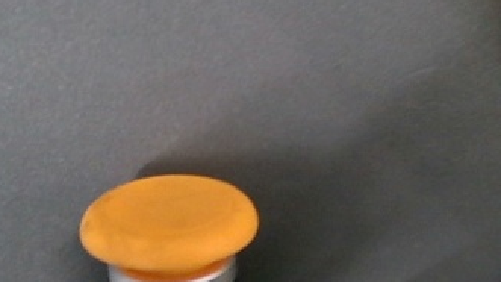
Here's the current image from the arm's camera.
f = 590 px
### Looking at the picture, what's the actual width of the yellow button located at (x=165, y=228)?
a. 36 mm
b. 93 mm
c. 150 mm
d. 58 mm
a.

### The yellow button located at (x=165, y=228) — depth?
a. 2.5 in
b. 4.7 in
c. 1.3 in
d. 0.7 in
b.

